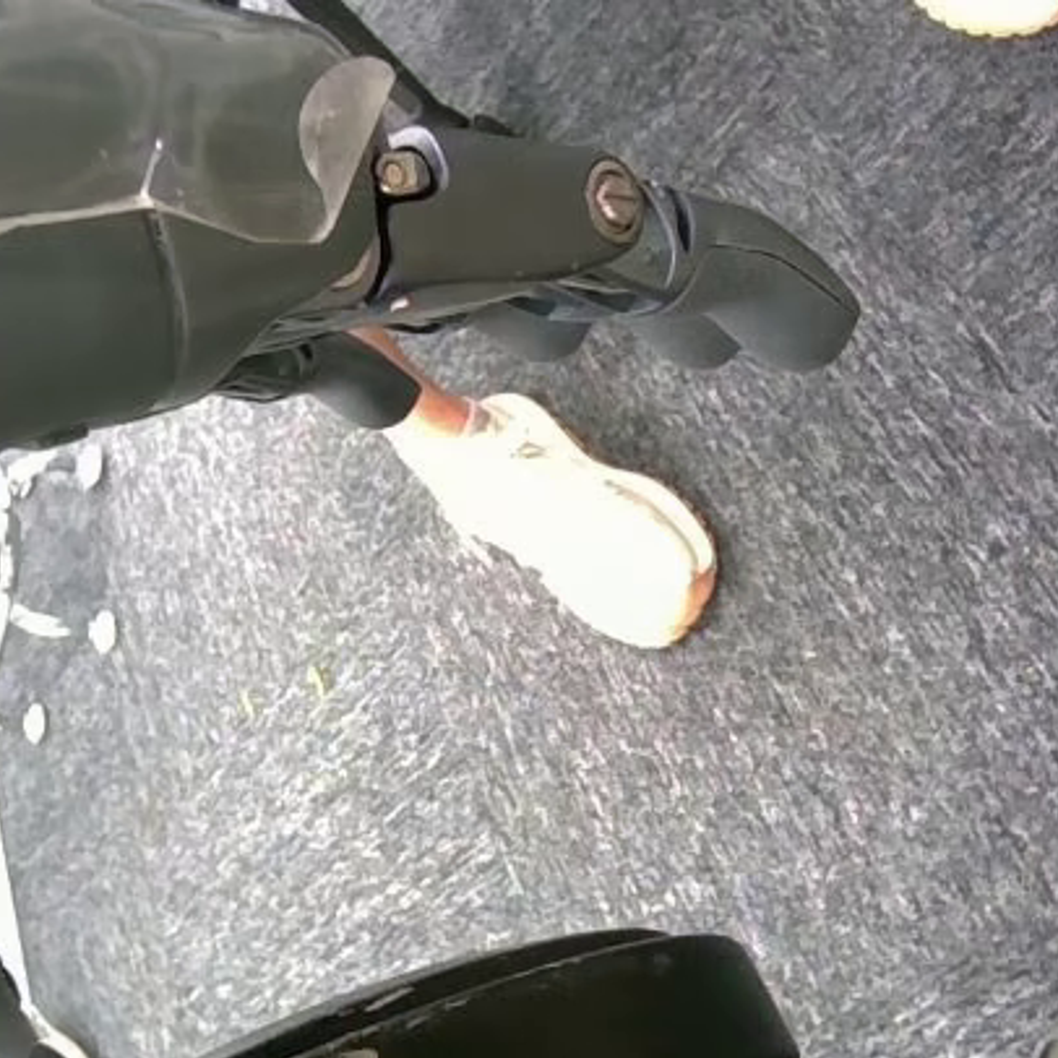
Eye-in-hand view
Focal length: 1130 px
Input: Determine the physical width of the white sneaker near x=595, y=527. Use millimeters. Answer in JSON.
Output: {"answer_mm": 88}
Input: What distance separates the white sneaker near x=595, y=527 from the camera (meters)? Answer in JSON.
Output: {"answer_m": 0.760}
